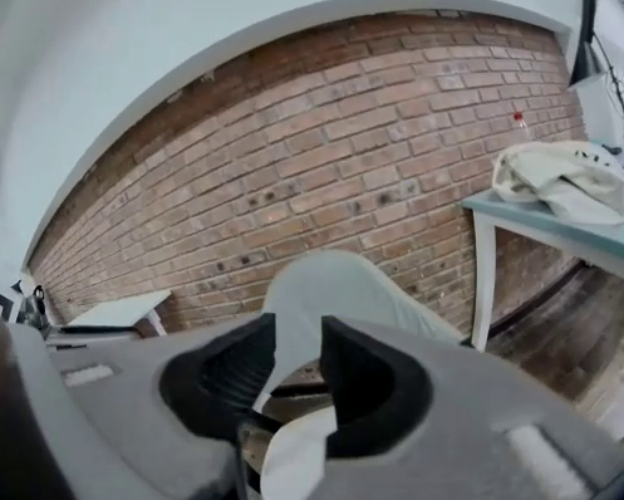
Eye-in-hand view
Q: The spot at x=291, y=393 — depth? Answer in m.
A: 0.895 m.
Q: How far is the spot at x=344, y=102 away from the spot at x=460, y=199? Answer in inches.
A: 20.0 in.
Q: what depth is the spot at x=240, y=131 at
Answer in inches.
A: 20.0 in.
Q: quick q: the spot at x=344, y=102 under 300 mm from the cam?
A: Nope.
